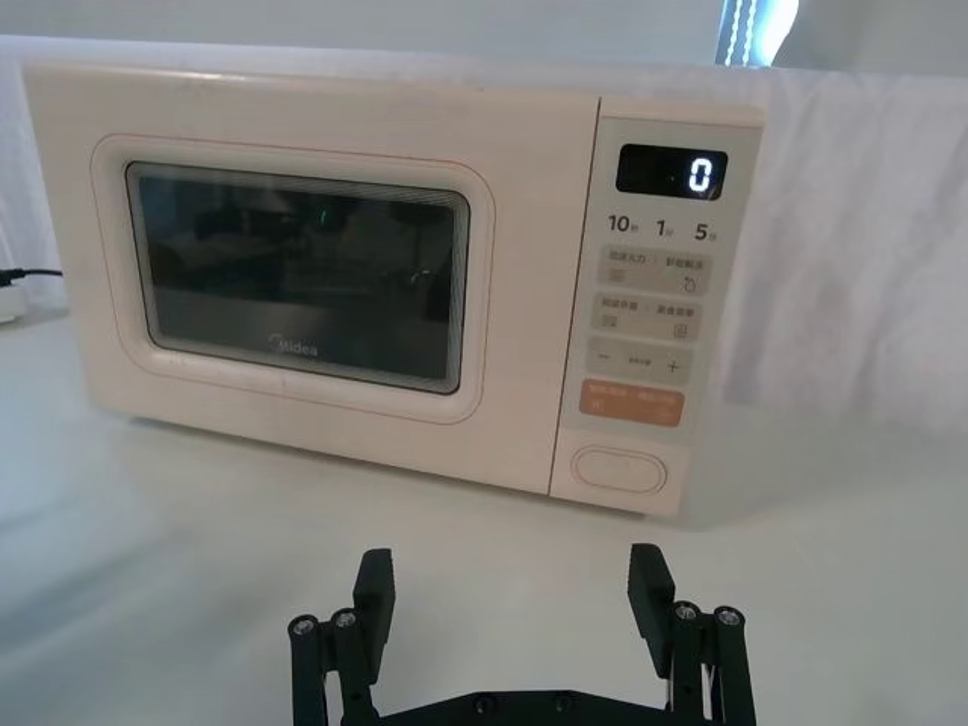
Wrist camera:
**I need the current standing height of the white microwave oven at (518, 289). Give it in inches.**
9.6

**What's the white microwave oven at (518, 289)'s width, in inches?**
9.3

